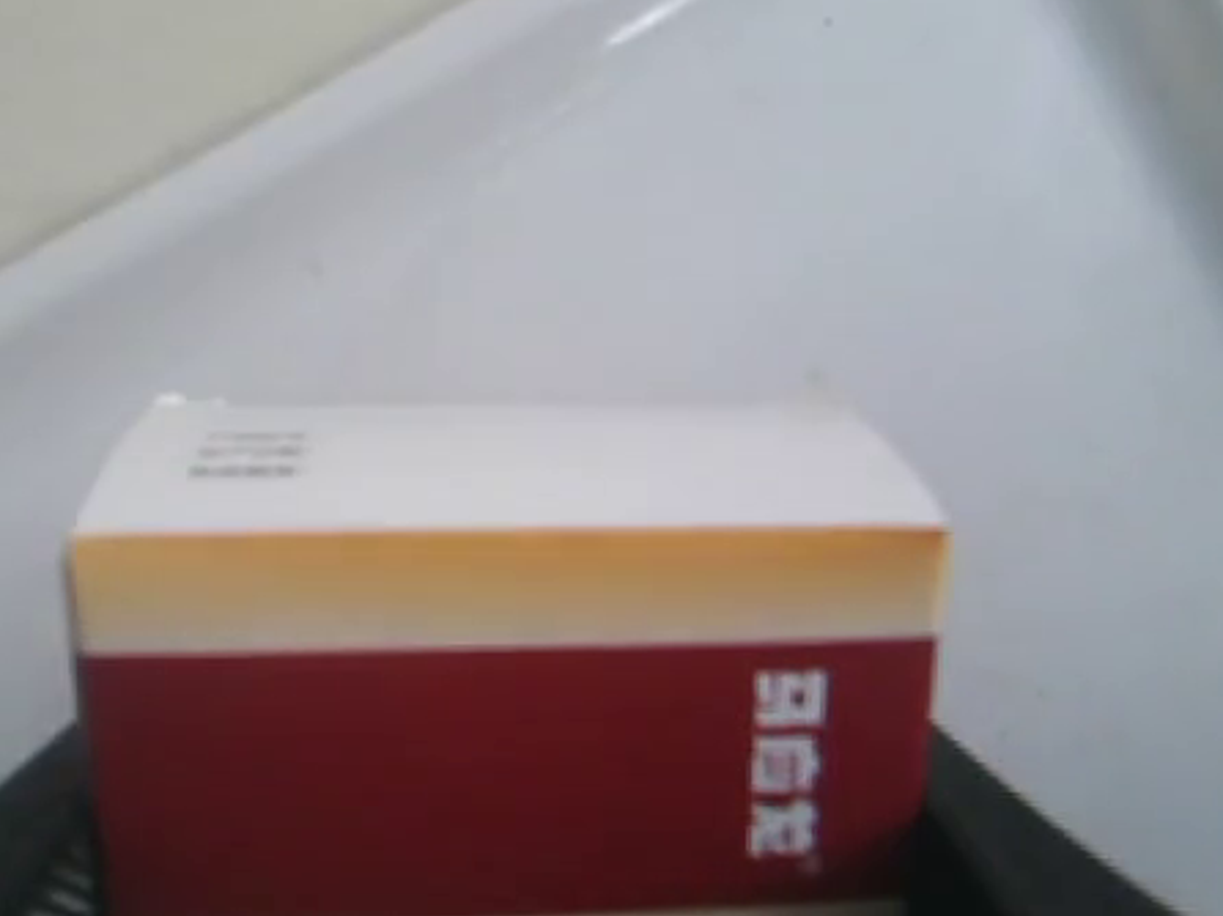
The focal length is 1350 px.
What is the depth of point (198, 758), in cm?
8.9
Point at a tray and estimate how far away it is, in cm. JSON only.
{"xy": [914, 119], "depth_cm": 18.4}
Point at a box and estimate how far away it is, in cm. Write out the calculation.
Position in the image: (505, 725)
Opposite edges: (94, 767), (925, 767)
Size in pixels = 925 - 94 = 831 px
Real size ≈ 5.8 cm
Distance from the camera = focal length · real size / size in pixels = 1350 · 5.8 / 831 = 9.4 cm
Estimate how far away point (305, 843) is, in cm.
9.1
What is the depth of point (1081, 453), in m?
0.188
